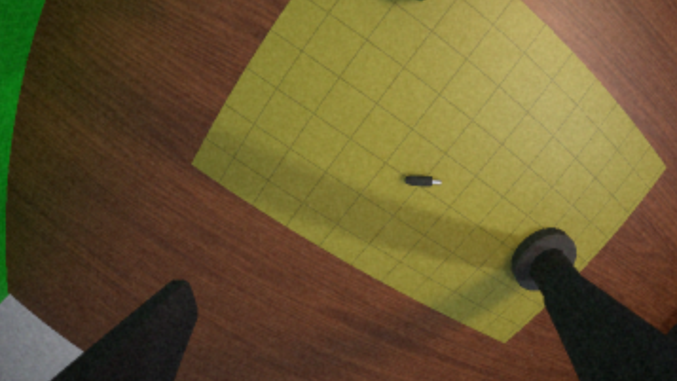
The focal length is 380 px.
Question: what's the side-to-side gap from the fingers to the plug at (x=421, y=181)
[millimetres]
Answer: 60 mm right

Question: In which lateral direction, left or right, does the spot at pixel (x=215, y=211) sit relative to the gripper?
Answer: left

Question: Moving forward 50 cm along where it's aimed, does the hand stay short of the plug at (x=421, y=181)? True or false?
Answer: false

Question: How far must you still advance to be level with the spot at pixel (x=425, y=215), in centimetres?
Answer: 30.5 cm

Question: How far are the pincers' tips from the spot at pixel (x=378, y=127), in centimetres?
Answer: 30.1 cm

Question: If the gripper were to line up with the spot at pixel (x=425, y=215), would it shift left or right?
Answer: right

